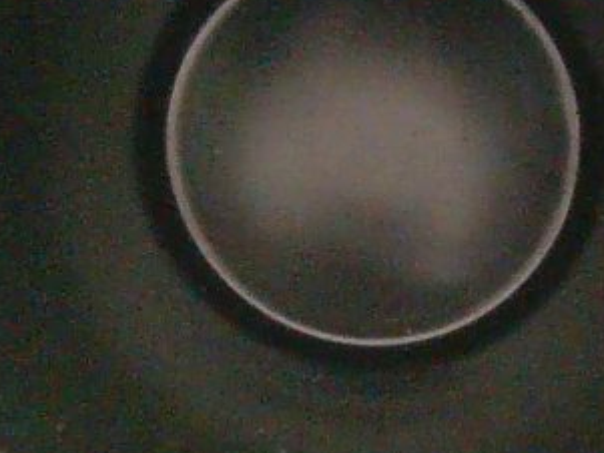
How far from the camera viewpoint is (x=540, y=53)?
5.05 inches

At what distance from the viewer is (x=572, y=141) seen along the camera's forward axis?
12.7 cm

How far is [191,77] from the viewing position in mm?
137

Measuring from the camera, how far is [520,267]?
0.422ft

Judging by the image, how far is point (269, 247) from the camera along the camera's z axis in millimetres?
137

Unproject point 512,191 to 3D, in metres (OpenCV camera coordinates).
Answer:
(0.036, -0.006, 0.131)

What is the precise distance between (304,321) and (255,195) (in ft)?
0.08

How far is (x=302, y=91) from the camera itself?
0.446 feet

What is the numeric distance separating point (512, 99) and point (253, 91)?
4.4cm

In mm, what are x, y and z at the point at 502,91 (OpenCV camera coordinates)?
(34, -23, 131)

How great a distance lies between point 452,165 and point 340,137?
0.02 meters

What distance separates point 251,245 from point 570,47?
0.205 ft

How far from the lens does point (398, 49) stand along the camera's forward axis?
0.13m

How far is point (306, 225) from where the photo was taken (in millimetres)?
137

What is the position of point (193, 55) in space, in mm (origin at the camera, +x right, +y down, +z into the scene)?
(-18, -29, 136)

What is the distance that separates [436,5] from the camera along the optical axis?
0.13 m
